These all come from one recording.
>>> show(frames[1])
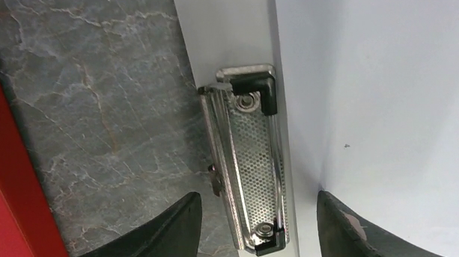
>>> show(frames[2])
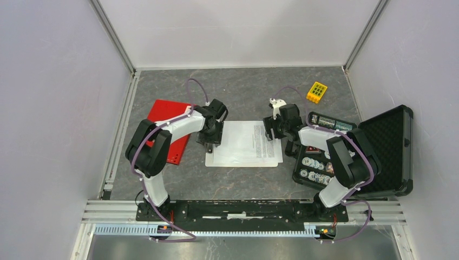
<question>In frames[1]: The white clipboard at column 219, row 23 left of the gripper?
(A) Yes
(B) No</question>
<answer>(A) Yes</answer>
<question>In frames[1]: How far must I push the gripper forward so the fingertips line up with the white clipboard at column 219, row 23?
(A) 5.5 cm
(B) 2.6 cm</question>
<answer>(B) 2.6 cm</answer>
